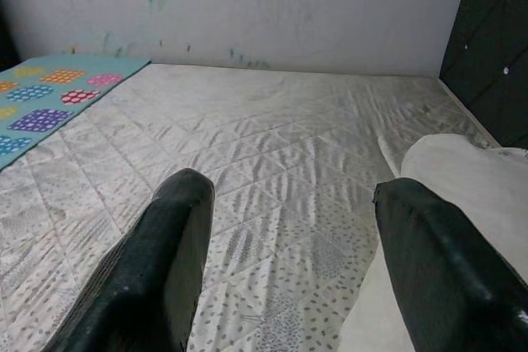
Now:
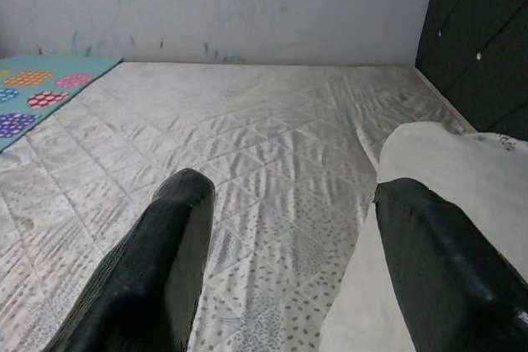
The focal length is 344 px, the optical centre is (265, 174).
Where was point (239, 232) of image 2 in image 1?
[260, 233]
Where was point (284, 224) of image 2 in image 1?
[305, 228]
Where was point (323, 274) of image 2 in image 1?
[342, 278]
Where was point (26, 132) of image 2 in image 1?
[59, 127]
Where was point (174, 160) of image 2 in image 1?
[198, 161]
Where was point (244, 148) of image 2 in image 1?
[266, 152]
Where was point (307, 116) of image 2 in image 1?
[329, 123]
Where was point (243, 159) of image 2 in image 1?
[265, 162]
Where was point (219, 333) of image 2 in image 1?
[240, 329]
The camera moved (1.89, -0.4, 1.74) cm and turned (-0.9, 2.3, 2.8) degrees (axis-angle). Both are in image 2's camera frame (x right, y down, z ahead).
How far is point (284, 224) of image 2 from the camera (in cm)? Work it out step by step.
In image 1: (305, 228)
Lens distortion: small
Without the rotation = (305, 228) rotated by (0.9, -2.3, -2.8) degrees = (293, 221)
Disparity in x = 293 − 284 = 9 px, too small to triangulate
Depth by eye ≈ 65.8 cm
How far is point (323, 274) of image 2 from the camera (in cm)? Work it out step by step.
In image 1: (342, 278)
Lens distortion: small
Without the rotation = (342, 278) rotated by (0.9, -2.3, -2.8) degrees = (332, 268)
Disparity in x = 332 − 323 = 9 px, too small to triangulate
Depth by eye ≈ 56.6 cm
